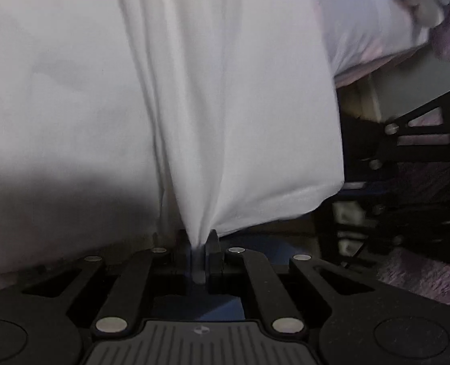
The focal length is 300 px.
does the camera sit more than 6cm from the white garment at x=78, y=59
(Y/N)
Y.
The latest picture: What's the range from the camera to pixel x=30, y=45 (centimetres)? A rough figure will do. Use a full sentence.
Pixel x=30, y=45 sits 9cm from the camera.
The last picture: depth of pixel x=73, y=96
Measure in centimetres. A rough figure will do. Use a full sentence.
The z-distance from the camera to pixel x=73, y=96 is 10cm.
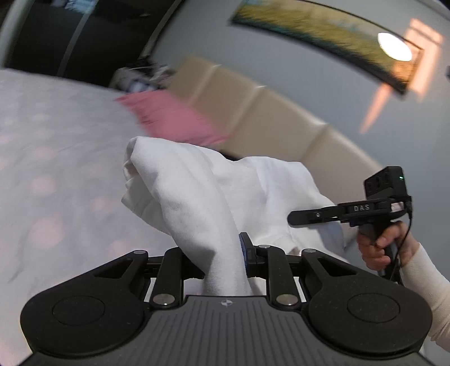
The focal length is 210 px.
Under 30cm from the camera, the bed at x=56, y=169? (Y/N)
N.
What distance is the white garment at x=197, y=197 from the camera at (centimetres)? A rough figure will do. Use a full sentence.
The estimated depth of the white garment at x=197, y=197 from the camera is 11cm.
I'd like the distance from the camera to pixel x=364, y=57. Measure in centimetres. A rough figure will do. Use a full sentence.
The range from the camera to pixel x=364, y=57 is 85cm.
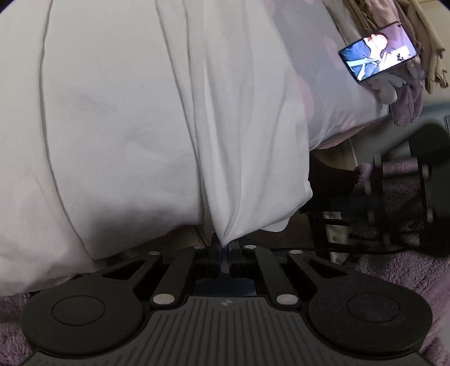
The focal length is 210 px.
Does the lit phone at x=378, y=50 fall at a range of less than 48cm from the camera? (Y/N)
Y.
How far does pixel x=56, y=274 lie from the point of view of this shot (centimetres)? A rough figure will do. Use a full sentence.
In this image, the depth of pixel x=56, y=274 is roughly 9cm.
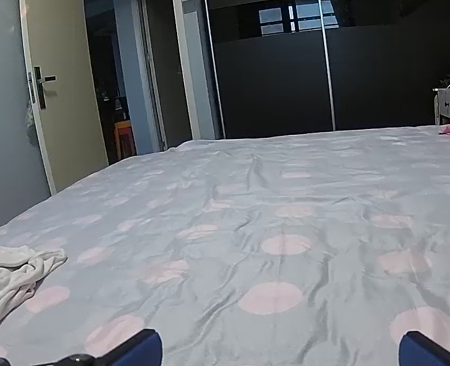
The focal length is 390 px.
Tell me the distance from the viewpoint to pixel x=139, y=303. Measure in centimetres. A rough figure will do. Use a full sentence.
The distance between the lens and pixel x=139, y=303 is 47cm.
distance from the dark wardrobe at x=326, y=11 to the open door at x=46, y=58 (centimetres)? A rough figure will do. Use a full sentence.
A string stretched from the dark wardrobe at x=326, y=11 to the open door at x=46, y=58 would measure 180cm.
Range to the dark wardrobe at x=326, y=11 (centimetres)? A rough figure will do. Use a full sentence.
The dark wardrobe at x=326, y=11 has a depth from the camera of 238cm.
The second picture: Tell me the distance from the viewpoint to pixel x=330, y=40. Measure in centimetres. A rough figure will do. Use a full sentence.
From where the picture was taken, pixel x=330, y=40 is about 95cm away.
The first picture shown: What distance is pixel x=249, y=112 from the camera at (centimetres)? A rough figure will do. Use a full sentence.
Pixel x=249, y=112 lies at roughly 14cm from the camera.
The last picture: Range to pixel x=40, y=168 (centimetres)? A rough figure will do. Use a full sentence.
The depth of pixel x=40, y=168 is 226cm.
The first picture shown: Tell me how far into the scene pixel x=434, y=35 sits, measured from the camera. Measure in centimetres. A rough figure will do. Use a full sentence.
From where the picture was taken, pixel x=434, y=35 is about 48cm away.
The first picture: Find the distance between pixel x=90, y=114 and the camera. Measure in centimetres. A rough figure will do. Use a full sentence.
The image puts pixel x=90, y=114 at a depth of 10cm.
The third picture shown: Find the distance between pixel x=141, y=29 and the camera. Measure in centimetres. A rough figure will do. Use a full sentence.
From the look of it, pixel x=141, y=29 is 12cm from the camera.
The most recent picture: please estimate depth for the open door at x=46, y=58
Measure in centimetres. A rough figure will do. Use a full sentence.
The camera is separated from the open door at x=46, y=58 by 225cm.
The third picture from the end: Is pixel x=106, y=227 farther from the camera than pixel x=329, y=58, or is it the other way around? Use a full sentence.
As for pixel x=106, y=227 and pixel x=329, y=58, the farther away is pixel x=329, y=58.
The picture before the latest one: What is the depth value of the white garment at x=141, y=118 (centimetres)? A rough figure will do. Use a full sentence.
Along the camera's viewing axis, the white garment at x=141, y=118 is 12cm out.
